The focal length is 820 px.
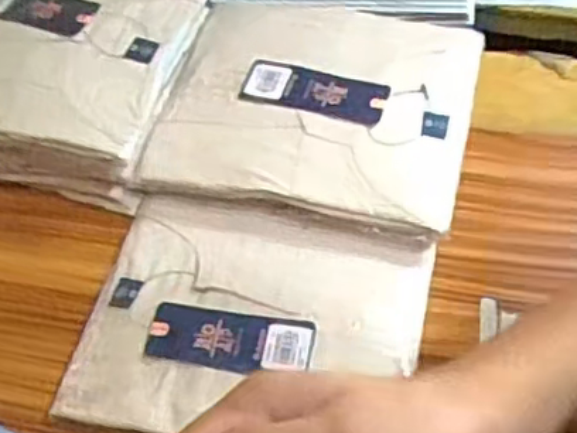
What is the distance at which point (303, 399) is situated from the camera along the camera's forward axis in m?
0.298

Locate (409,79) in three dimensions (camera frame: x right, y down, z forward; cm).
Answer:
(10.0, -11.3, 68.3)

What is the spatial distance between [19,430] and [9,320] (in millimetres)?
97

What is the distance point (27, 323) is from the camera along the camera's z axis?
2.098 feet

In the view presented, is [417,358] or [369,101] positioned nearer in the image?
[417,358]

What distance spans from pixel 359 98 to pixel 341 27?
79 millimetres

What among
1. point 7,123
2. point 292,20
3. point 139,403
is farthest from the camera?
point 292,20

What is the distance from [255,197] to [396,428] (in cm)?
36.8

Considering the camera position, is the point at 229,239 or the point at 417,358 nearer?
the point at 417,358

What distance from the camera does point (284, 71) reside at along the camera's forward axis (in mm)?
688

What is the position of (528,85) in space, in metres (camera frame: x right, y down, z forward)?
(0.217, -0.118, 0.745)

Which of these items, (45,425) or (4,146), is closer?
(45,425)

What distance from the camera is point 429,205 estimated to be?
0.615 meters

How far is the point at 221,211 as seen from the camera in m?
0.662

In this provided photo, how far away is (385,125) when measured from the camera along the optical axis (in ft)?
2.166

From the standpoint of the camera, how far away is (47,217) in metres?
0.694

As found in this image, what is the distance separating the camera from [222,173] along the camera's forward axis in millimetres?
646

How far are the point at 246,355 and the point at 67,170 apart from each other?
0.228 meters

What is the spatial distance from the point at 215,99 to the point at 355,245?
6.94 inches

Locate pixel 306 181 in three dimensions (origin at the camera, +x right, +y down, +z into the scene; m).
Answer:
(0.014, -0.027, 0.635)

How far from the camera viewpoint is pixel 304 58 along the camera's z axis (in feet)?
2.280

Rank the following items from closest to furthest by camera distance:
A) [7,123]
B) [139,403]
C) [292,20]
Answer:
[139,403], [7,123], [292,20]

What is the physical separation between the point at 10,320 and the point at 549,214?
1.437 ft
